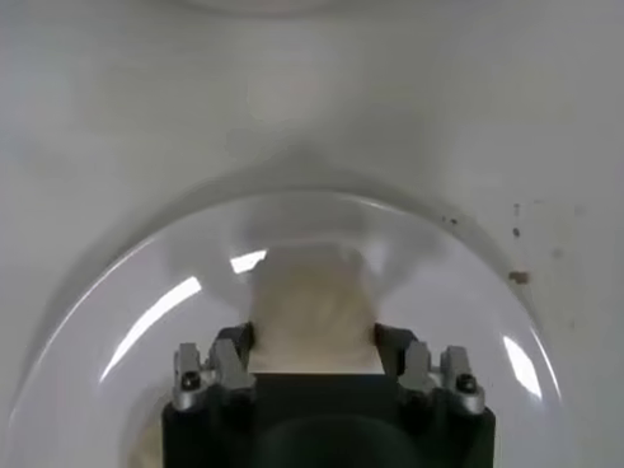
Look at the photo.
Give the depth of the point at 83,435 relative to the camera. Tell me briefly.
22.1cm or so.
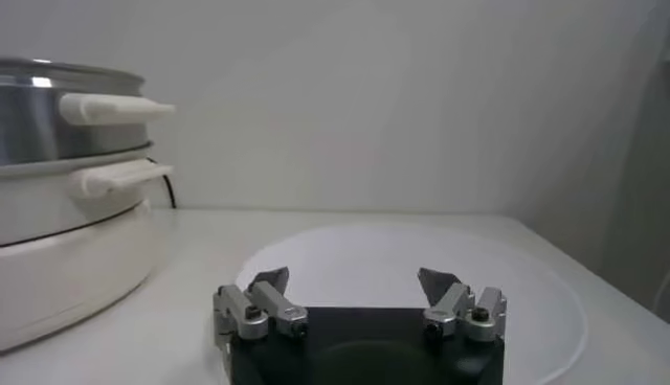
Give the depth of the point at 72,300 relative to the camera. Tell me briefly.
28.6cm or so.
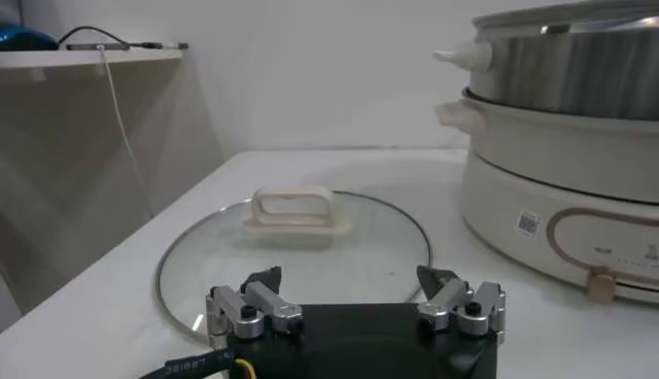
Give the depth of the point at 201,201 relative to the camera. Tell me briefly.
49.8cm or so.
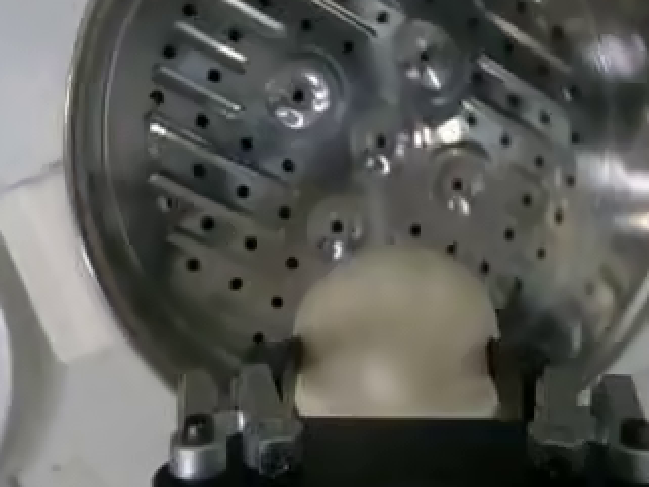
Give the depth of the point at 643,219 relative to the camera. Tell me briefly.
33.7cm or so.
